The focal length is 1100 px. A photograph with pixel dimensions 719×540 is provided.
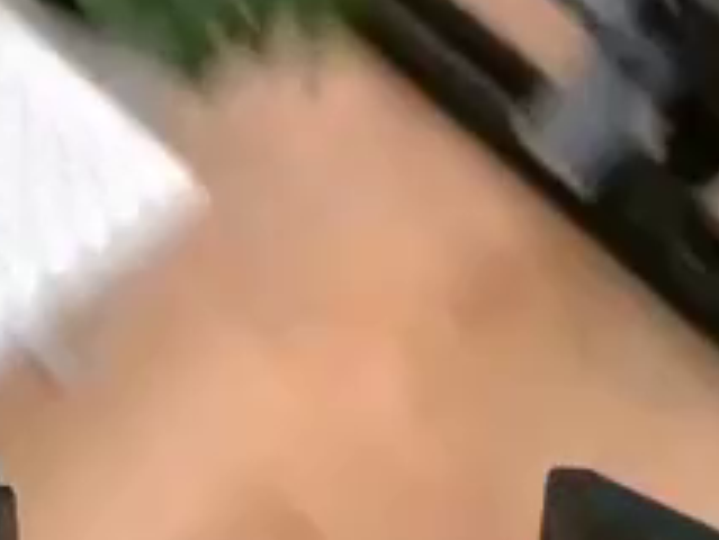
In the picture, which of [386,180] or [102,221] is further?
[386,180]

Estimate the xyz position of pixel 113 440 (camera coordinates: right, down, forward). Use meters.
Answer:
(-0.106, 0.073, 0.457)

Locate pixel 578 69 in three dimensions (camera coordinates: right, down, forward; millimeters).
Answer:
(137, -129, 746)

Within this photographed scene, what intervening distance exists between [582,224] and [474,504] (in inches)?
8.73

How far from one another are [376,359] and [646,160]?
0.749 ft

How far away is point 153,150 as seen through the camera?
0.37 meters

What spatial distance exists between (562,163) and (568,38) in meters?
0.14

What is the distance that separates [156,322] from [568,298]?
0.25 m

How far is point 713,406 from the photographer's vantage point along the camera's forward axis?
0.65 metres

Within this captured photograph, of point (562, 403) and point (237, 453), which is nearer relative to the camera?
point (237, 453)

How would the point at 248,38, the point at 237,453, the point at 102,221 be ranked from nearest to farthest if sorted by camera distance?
the point at 102,221 → the point at 248,38 → the point at 237,453

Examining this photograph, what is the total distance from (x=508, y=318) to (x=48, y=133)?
1.054ft

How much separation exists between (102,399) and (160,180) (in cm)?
13.9

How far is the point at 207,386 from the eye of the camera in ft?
1.63

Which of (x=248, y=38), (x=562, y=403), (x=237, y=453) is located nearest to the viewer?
(x=248, y=38)

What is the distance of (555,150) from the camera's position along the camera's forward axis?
68.0 centimetres

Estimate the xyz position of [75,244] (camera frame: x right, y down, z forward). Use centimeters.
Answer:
(-9.0, -0.8, 33.9)

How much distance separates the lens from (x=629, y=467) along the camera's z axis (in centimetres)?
59.1

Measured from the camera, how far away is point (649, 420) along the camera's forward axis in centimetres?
61.8

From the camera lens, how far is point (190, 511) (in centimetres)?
45.6

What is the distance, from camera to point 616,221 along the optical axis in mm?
680

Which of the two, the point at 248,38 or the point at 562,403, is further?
the point at 562,403

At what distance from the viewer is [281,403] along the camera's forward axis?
1.675ft
